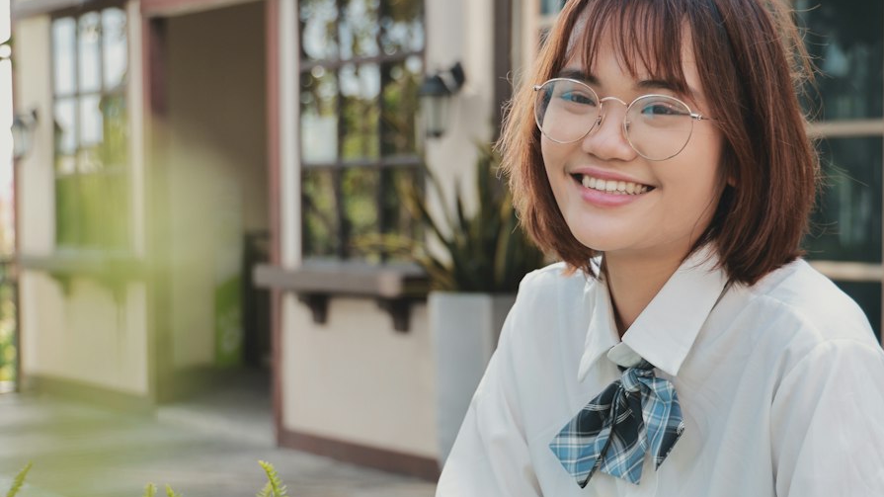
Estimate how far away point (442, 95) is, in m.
6.531
